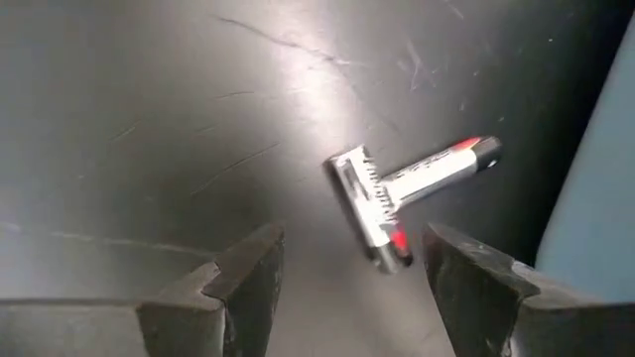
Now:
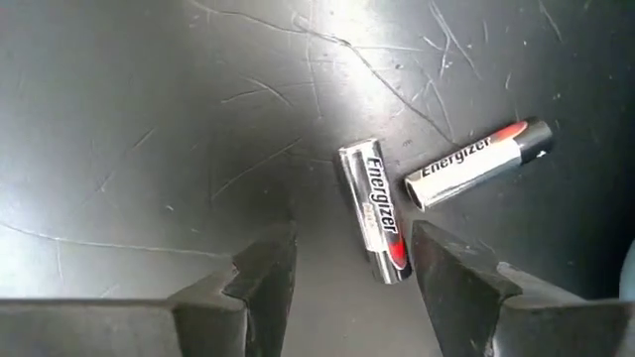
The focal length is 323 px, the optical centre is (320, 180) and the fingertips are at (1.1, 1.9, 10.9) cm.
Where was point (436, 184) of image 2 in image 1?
[406, 186]
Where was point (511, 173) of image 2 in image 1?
[467, 179]
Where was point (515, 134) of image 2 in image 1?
[471, 145]
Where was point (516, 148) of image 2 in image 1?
[473, 156]
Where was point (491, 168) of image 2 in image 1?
[452, 173]
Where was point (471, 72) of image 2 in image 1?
[434, 94]
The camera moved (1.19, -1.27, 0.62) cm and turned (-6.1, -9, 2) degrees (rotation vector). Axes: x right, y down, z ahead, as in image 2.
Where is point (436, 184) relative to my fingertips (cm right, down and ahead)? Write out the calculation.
Match in image 1: (406, 186)
Lens distortion: small
With the camera's turn undone = (406, 186) rotated by (6.1, 9, -2) degrees = (463, 147)
Parallax in y = 147 − 184 = -37 px
Pixels from centre = 147 − 180 = -33 px
Depth = (focal length × move down − pixels from centre × move ahead) / parallax = (323 × (-1.27) − (-33) × 0.62) / (-37) = (-410.21 − (-20.46)) / (-37) = -389.75 / (-37) = 10.5 cm
Right of the camera = (x − centre x) × depth / focal length = (436 − 320) × 10.5 / 323 = 3.8 cm
Down from the camera = (y − centre y) × depth / focal length = (184 − 180) × 10.5 / 323 = 0.1 cm
Offset = (right, down, depth) − fingertips = (3.8, 0.1, 10.5) − (1.1, 1.9, 10.9) = (2.7, -1.8, -0.4) cm
Between the fingers? maybe
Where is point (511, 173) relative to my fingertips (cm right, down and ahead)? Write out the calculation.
Match in image 1: (467, 179)
Lens distortion: small
With the camera's turn undone = (467, 179) rotated by (6.1, 9, -2) degrees = (534, 136)
Parallax in y = 136 − 173 = -37 px
Pixels from centre = 136 − 180 = -44 px
Depth = (focal length × move down − pixels from centre × move ahead) / parallax = (323 × (-1.27) − (-44) × 0.62) / (-37) = (-410.21 − (-27.28)) / (-37) = -382.93 / (-37) = 10.3 cm
Right of the camera = (x − centre x) × depth / focal length = (511 − 320) × 10.3 / 323 = 6.1 cm
Down from the camera = (y − centre y) × depth / focal length = (173 − 180) × 10.3 / 323 = -0.2 cm
Offset = (right, down, depth) − fingertips = (6.1, -0.2, 10.3) − (1.1, 1.9, 10.9) = (5.0, -2.1, -0.6) cm
Between the fingers? no
